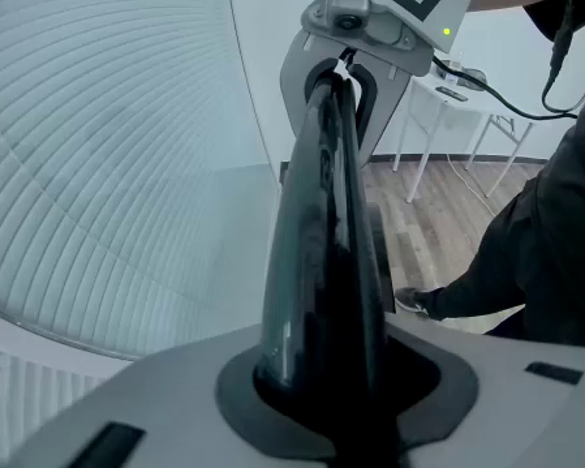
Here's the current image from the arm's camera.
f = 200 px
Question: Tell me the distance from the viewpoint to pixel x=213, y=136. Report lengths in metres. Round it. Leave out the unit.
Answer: 0.63

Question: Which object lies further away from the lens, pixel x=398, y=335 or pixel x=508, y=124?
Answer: pixel x=508, y=124

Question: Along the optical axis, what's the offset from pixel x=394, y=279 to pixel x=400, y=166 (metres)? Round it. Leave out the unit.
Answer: 0.45

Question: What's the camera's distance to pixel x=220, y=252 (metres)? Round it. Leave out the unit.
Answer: 0.68

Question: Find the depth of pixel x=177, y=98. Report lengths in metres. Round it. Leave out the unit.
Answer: 0.45

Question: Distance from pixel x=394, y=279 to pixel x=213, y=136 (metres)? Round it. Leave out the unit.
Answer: 1.16

